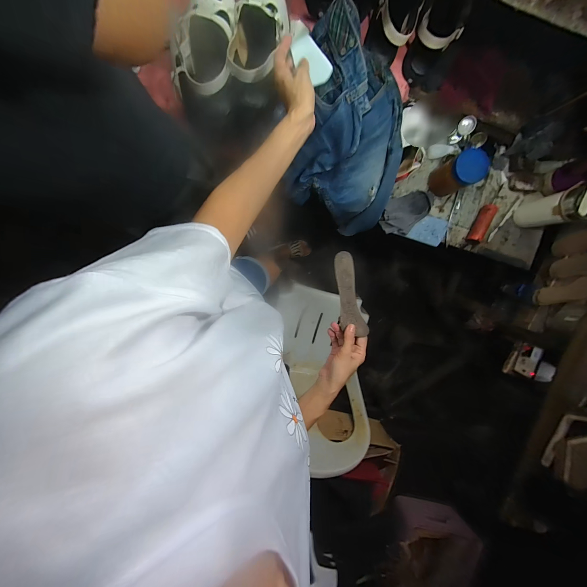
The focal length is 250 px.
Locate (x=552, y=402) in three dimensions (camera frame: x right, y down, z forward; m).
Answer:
(0.731, 0.309, 0.702)

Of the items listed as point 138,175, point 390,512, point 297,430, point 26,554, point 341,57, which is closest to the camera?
point 26,554

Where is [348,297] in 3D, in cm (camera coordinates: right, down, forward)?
(10.2, 0.7, 46.1)

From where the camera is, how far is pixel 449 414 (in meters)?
1.199

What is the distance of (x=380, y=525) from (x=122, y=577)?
1.092 meters

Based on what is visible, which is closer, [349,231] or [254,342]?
[254,342]

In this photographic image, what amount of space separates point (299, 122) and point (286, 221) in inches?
33.10

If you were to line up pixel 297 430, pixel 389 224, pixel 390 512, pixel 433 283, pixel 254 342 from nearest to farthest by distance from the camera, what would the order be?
pixel 254 342 < pixel 297 430 < pixel 389 224 < pixel 390 512 < pixel 433 283

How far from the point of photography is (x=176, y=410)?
0.379ft

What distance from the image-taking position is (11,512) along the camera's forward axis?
7.2cm

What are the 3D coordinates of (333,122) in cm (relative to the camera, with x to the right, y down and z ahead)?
(8.3, -35.6, 51.7)

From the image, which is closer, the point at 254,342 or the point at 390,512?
the point at 254,342

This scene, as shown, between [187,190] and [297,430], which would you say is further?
[187,190]

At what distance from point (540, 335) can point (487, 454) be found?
58.0cm

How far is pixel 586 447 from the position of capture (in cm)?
60.8

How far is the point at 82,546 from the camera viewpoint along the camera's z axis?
0.259ft

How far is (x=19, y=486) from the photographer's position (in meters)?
0.074

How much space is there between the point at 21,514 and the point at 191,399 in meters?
0.061

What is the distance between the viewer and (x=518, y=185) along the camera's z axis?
2.409 ft

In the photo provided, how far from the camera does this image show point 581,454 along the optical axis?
2.031 ft

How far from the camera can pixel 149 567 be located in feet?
0.293

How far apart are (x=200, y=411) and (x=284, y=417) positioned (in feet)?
0.430

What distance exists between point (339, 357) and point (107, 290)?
0.382 meters
